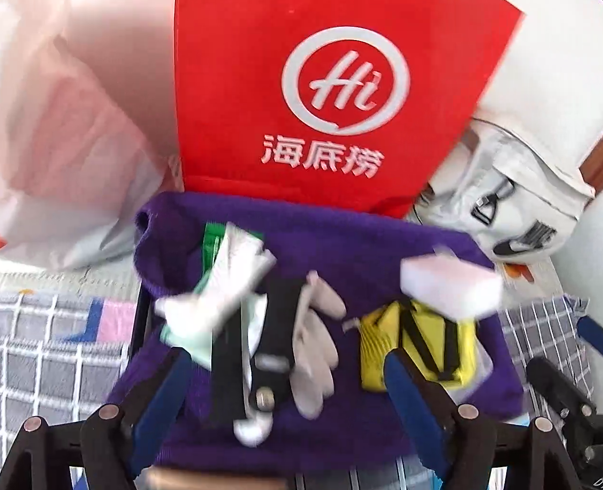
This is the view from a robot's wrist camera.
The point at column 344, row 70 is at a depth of 0.164 meters.
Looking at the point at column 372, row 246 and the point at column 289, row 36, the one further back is the point at column 372, row 246.
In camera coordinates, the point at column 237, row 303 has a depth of 0.197 meters.
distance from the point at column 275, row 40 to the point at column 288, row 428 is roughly 0.253 meters
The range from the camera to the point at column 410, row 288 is 0.232 meters.
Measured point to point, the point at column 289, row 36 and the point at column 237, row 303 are 0.178 meters apart.
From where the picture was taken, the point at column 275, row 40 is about 0.145 meters away.
